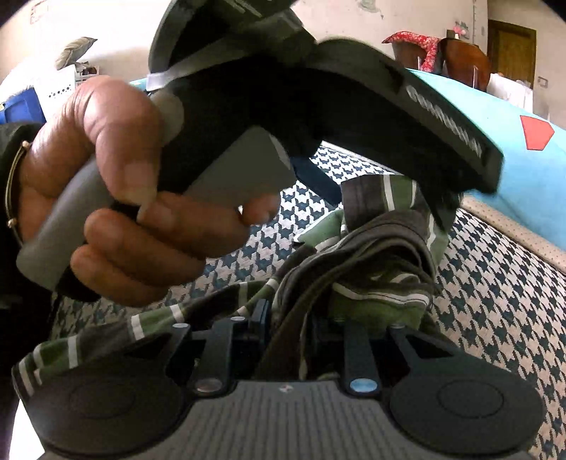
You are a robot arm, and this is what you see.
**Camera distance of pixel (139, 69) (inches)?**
39.8 in.

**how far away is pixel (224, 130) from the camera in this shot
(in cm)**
8.3 cm.

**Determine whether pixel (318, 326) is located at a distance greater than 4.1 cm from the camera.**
Yes.

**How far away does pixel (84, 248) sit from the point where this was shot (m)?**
0.067 m.

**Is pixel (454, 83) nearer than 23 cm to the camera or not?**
No.

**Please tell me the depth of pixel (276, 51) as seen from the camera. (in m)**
0.068 m.

